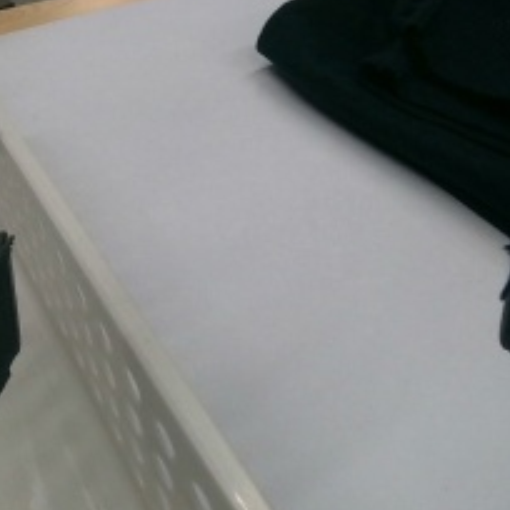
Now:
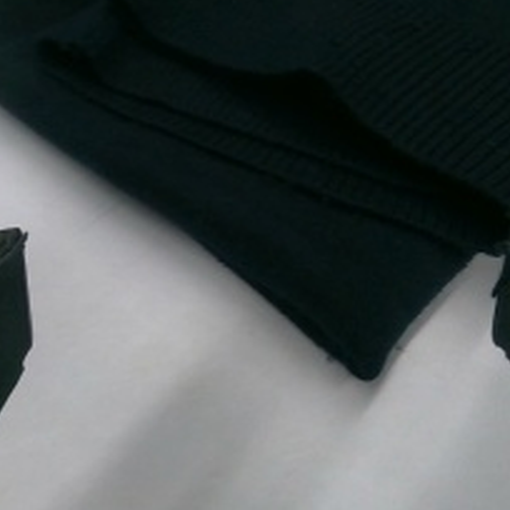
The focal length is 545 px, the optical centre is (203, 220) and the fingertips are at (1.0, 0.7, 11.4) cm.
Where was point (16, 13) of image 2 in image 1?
[325, 48]
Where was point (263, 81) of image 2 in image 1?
[509, 106]
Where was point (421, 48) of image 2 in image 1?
out of view
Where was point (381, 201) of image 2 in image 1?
out of view
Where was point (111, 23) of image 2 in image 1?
[403, 59]
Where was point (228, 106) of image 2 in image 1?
[480, 120]
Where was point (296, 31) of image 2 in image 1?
out of view
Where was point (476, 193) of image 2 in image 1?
out of view
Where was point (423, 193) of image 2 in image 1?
out of view
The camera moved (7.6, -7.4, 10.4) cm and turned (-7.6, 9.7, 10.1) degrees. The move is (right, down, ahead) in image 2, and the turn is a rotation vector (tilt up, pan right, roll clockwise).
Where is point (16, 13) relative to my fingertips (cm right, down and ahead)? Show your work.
In image 1: (325, 48)
Lens distortion: small
Corrected for the turn = (325, 48) rotated by (7.6, -9.7, -10.1) degrees = (196, -43)
Disparity in x = 196 - 16 = 180 px
Pixels from centre = 196 - 203 = -7 px
Depth = (focal length · move right - pixels from centre · move ahead) / disparity = (545 · 7.6 - (-7) · 10.4) / 180 = (4142 - (-72.8)) / 180 = 4214.8 / 180 = 23.4 cm
Right of the camera = (x - centre x) · depth / focal length = (16 - 203) · 23.4 / 545 = -8.0 cm
Down from the camera = (y - centre y) · depth / focal length = (13 - 220) · 23.4 / 545 = -8.9 cm
From the fingertips = (right, down, depth) - fingertips = (-8.0, -8.9, 23.4) - (1.0, 0.7, 11.4) = (-9.0, -9.6, 12.0) cm
Would closing now pinch that exact spot? no
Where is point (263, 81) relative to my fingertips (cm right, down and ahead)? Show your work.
In image 1: (509, 106)
Lens distortion: small
Corrected for the turn = (509, 106) rotated by (7.6, -9.7, -10.1) degrees = (378, -4)
Disparity in x = 378 - 263 = 115 px
Pixels from centre = 378 - 203 = 175 px
Depth = (focal length · move right - pixels from centre · move ahead) / disparity = (545 · 7.6 - 175 · 10.4) / 115 = (4142 - 1820) / 115 = 2322 / 115 = 20.2 cm
Right of the camera = (x - centre x) · depth / focal length = (263 - 203) · 20.2 / 545 = 2.2 cm
Down from the camera = (y - centre y) · depth / focal length = (81 - 220) · 20.2 / 545 = -5.2 cm
From the fingertips = (right, down, depth) - fingertips = (2.2, -5.2, 20.2) - (1.0, 0.7, 11.4) = (1.2, -5.9, 8.8) cm
Would closing now pinch that exact spot? no
